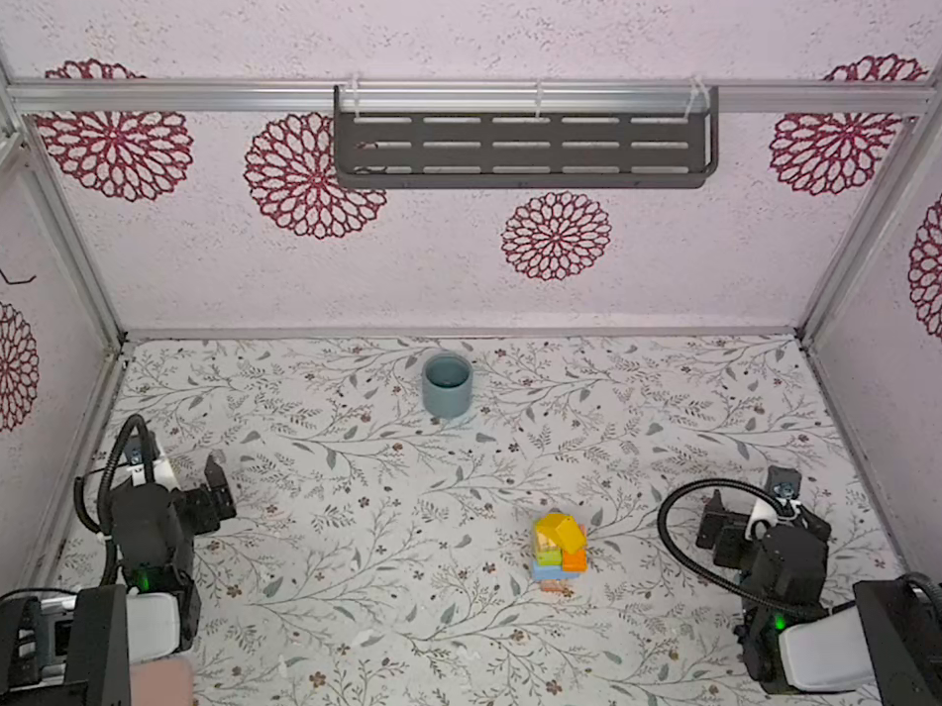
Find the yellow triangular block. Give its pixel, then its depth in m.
(562, 532), 0.883 m
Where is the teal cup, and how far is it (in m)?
(447, 380), 1.116 m
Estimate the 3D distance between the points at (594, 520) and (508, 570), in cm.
14.5
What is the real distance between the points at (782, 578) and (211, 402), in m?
0.829
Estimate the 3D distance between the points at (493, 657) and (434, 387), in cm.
38.4
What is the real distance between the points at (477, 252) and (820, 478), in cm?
61.0
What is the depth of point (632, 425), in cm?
112.3
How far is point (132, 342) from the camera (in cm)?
126.2
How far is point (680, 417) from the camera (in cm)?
113.5
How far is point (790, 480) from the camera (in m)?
0.805
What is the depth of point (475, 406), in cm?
114.4
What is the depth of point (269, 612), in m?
0.932
